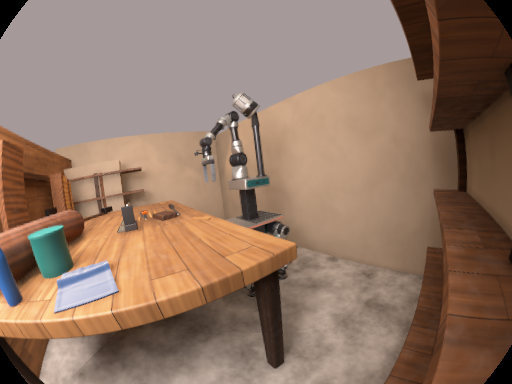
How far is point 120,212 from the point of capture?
158.6 centimetres

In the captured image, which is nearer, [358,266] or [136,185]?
[358,266]

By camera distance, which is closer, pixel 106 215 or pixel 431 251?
pixel 431 251

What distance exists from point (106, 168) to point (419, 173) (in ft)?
11.689

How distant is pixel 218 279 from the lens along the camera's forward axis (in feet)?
1.253

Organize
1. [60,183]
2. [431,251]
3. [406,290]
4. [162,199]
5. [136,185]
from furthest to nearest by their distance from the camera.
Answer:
[162,199], [136,185], [60,183], [406,290], [431,251]

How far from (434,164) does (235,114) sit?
1620mm

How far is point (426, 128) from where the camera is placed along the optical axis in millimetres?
838

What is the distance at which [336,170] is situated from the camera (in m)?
1.579

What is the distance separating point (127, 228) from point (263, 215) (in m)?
1.092

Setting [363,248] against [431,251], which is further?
[363,248]

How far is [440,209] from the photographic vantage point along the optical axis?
1.410 ft

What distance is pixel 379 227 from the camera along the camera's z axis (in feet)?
4.242

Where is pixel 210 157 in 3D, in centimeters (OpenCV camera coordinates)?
(-30.6, -23.2, 116.6)

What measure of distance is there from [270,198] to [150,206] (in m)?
1.536

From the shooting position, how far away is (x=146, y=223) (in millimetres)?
998

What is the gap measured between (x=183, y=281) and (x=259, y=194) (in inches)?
88.89

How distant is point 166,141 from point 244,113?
2.189 metres

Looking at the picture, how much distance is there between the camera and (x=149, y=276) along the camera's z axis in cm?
38.5

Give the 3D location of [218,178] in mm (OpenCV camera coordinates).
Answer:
(-749, -269, 3527)

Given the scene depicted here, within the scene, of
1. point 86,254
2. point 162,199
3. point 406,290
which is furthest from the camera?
point 162,199

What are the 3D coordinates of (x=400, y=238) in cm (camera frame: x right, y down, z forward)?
(121.5, 39.1, 113.2)

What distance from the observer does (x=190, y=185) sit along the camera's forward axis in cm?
318.4
